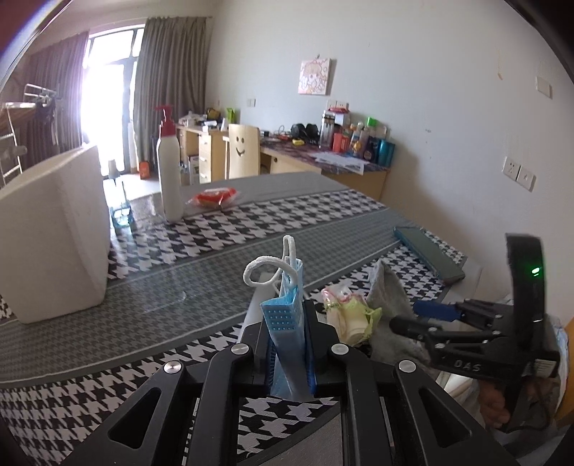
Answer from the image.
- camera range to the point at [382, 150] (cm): 102
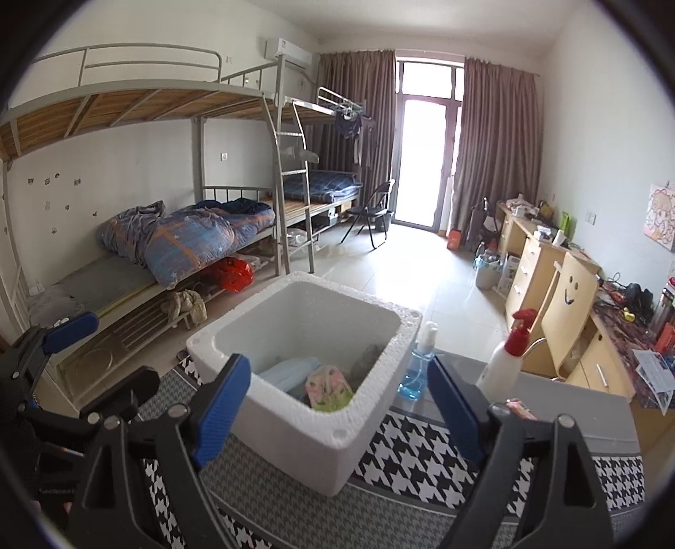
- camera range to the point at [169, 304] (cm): 141
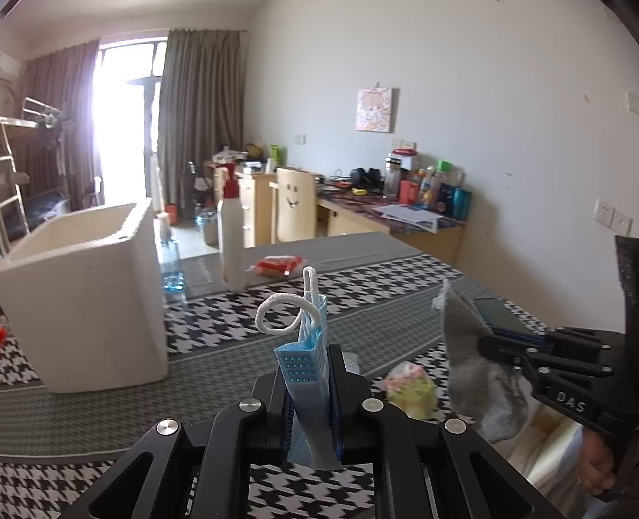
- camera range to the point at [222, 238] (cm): 38
